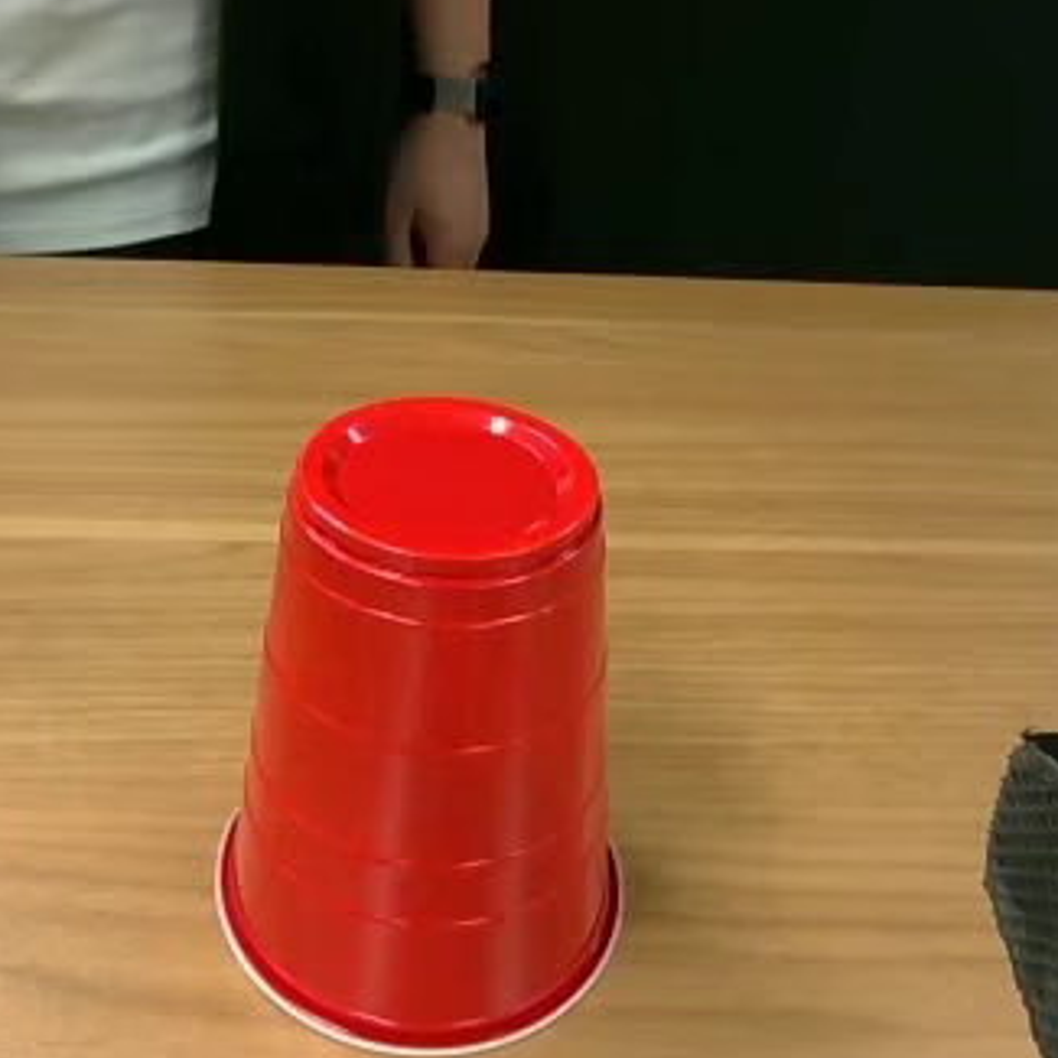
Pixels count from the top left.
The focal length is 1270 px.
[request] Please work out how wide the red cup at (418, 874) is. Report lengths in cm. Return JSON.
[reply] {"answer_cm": 7.3}
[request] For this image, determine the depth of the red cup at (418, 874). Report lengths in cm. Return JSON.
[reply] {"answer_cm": 25.4}
